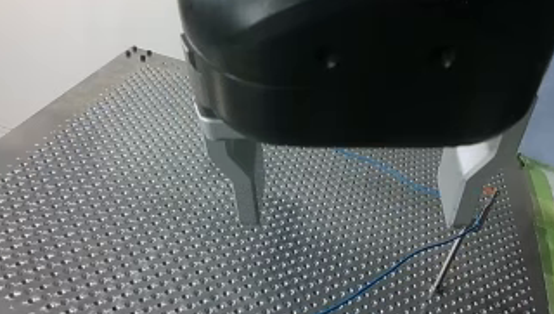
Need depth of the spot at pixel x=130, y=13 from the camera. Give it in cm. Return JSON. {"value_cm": 157.2}
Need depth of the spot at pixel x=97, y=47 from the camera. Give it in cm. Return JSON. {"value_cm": 165.6}
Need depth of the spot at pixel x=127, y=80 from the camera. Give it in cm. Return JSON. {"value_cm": 98.9}
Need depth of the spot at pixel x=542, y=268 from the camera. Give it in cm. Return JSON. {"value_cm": 73.4}
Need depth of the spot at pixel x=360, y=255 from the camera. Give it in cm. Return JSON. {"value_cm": 69.1}
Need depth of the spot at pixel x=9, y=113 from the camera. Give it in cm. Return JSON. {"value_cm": 185.8}
